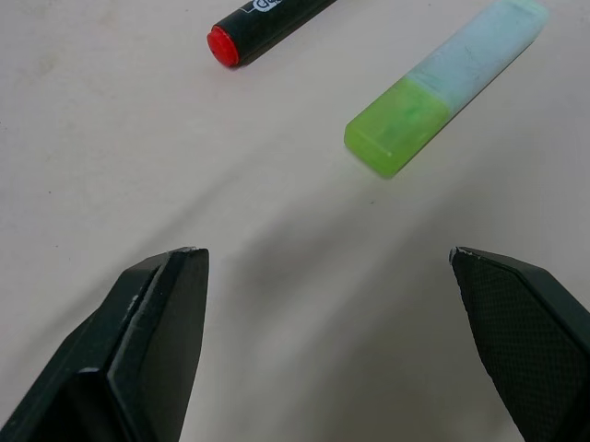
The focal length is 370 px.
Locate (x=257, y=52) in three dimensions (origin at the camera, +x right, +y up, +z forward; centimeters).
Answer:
(-1.5, 7.6, 16.2)

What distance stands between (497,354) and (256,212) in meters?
0.086

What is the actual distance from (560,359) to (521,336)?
0.010m

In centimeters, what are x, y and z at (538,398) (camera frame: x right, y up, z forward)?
(4.6, -3.3, 6.6)

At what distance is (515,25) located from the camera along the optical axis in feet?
0.483

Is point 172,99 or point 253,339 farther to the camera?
point 172,99

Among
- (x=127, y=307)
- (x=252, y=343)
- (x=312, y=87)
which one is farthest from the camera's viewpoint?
(x=312, y=87)

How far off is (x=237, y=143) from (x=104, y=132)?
58mm

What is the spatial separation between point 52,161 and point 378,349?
0.145 m

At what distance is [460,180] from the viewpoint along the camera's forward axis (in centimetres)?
13.6

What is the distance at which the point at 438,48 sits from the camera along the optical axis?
0.147 m

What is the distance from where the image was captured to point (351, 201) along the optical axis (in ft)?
0.441

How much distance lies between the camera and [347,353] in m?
0.111

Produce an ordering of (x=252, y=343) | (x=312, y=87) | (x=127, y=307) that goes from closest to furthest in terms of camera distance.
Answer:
(x=127, y=307) < (x=252, y=343) < (x=312, y=87)

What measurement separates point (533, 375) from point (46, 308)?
0.461ft

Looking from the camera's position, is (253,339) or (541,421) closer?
(541,421)

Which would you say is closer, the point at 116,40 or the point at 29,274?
the point at 29,274

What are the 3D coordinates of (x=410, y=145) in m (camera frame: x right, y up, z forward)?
(0.042, 0.027, 0.128)

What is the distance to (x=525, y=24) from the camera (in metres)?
0.148

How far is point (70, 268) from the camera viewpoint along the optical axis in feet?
0.422

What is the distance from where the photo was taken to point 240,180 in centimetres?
14.0

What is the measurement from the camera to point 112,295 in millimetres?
65

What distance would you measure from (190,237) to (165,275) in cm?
6.0
